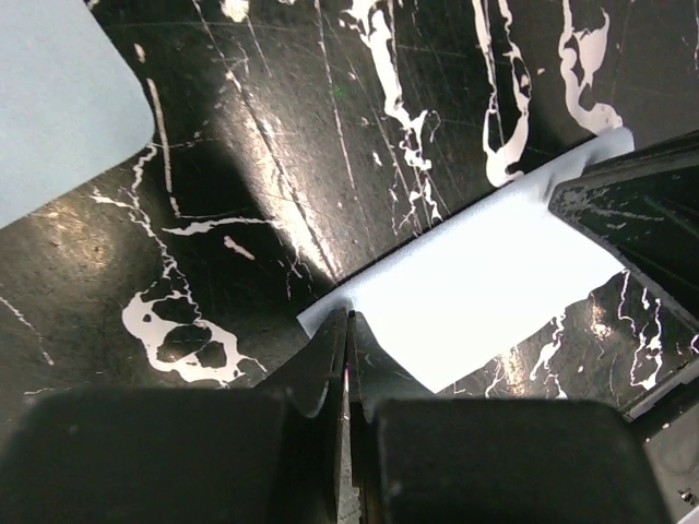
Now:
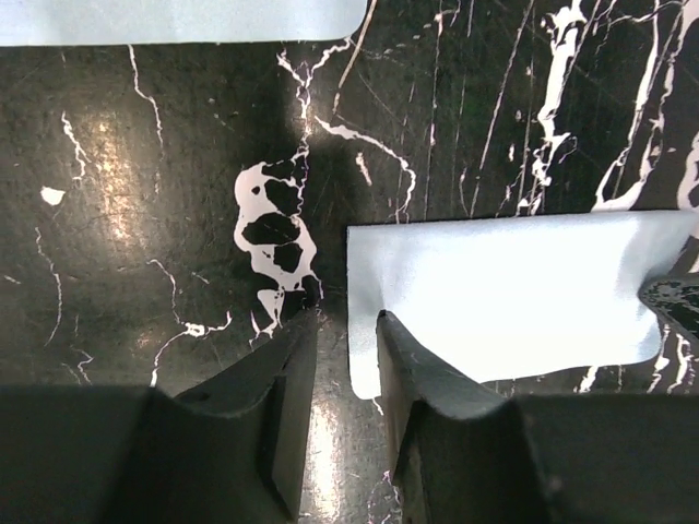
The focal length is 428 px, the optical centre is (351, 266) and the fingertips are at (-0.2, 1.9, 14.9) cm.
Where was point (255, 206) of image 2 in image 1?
[154, 331]
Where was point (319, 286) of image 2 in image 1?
[257, 363]
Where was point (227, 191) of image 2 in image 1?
[121, 331]
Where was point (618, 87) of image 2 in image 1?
[454, 42]
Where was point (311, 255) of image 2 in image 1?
[234, 343]
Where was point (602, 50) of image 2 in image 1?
[418, 17]
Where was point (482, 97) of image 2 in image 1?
[318, 124]
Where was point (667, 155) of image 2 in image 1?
[539, 78]
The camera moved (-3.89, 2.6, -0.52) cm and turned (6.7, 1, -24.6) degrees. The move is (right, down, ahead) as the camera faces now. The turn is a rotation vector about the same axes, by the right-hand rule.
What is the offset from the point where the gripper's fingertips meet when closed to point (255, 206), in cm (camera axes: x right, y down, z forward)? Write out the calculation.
Same point in image 1: (154, 331)
Lens distortion: small
With the camera's turn undone = (154, 331) rotated by (-6.7, -1, 24.6) degrees = (122, 290)
Parallax in x = 122 - 255 = -133 px
Pixels from centre = 122 - 351 = -229 px
Depth = (focal length * move right - pixels from centre * move ahead) / parallax = (428 * (-3.89) - (-229) * (-0.52)) / (-133) = (-1664.92 - 119.08) / (-133) = -1784 / (-133) = 13.4 cm
Right of the camera = (x - centre x) * depth / focal length = (255 - 351) * 13.4 / 428 = -3.0 cm
Down from the camera = (y - centre y) * depth / focal length = (206 - 266) * 13.4 / 428 = -1.9 cm
Offset = (right, down, depth) - fingertips = (-3.0, -1.9, 13.4) - (-0.2, 1.9, 14.9) = (-2.8, -3.8, -1.5) cm
Between the fingers? no
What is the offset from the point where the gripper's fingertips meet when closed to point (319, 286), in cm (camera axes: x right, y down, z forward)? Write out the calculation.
Same point in image 1: (257, 363)
Lens distortion: small
With the camera's turn undone = (257, 363) rotated by (-6.7, -1, 24.6) degrees = (203, 364)
Parallax in x = 203 - 319 = -116 px
Pixels from centre = 203 - 351 = -148 px
Depth = (focal length * move right - pixels from centre * move ahead) / parallax = (428 * (-3.89) - (-148) * (-0.52)) / (-116) = (-1664.92 - 76.96) / (-116) = -1741.88 / (-116) = 15.0 cm
Right of the camera = (x - centre x) * depth / focal length = (319 - 351) * 15.0 / 428 = -1.1 cm
Down from the camera = (y - centre y) * depth / focal length = (286 - 266) * 15.0 / 428 = 0.7 cm
Offset = (right, down, depth) - fingertips = (-1.1, 0.7, 15.0) - (-0.2, 1.9, 14.9) = (-0.9, -1.2, 0.1) cm
Between the fingers? maybe
